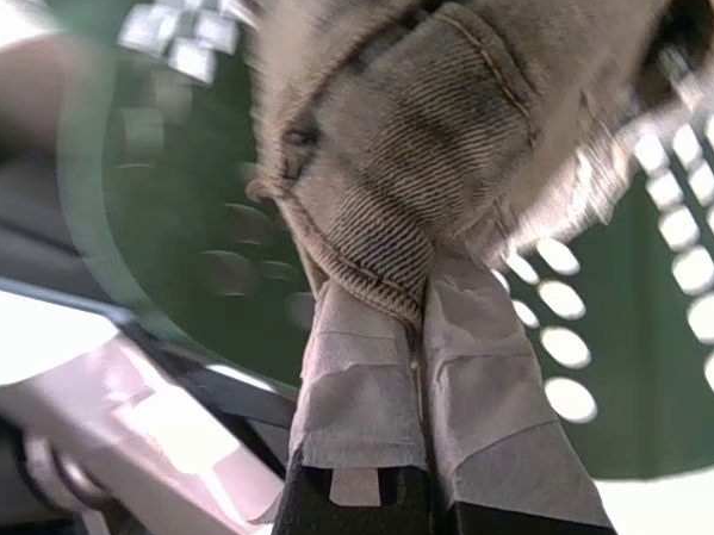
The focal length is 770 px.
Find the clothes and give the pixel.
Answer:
(459, 55)

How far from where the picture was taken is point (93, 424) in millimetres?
448

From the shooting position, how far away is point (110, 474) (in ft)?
1.54

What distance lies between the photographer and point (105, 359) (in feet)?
1.38

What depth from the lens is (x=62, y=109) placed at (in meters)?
0.57

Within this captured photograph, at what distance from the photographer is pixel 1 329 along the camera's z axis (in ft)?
1.35

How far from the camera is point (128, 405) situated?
438 mm

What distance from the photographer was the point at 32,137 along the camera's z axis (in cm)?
58.8

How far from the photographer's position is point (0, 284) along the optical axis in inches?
15.80
